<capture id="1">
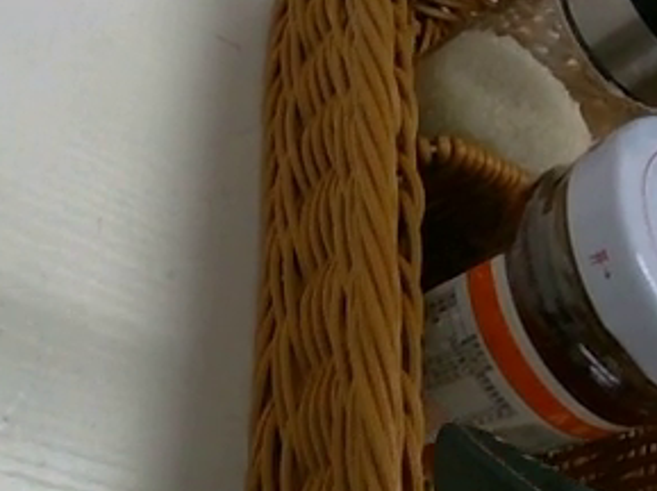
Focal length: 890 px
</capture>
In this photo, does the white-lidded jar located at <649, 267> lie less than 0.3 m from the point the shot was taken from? Yes
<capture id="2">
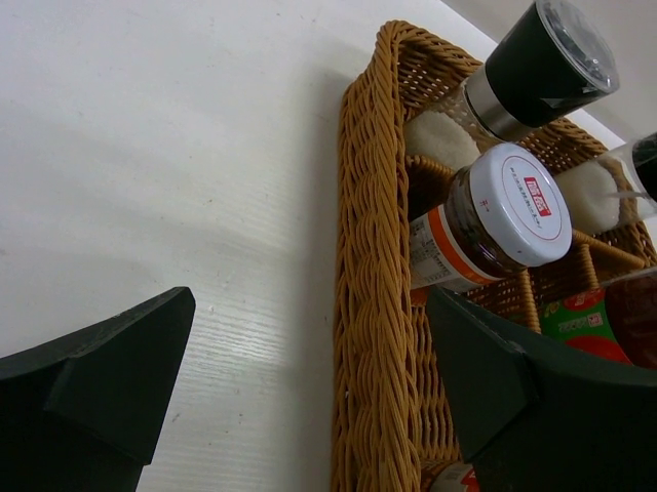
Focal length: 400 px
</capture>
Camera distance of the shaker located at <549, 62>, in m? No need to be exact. 0.19 m
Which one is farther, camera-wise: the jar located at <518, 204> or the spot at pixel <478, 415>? The jar located at <518, 204>
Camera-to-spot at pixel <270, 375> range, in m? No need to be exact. 0.20 m
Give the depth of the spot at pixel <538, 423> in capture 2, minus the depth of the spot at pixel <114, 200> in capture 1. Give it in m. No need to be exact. -0.16 m
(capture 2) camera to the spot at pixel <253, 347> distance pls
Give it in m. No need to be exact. 0.20 m
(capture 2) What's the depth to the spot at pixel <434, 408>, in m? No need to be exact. 0.23 m
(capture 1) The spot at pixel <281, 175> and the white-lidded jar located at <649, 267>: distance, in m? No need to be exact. 0.11 m
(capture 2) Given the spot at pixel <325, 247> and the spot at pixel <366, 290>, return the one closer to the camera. The spot at pixel <366, 290>
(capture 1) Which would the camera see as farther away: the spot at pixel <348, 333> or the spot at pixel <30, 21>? The spot at pixel <30, 21>
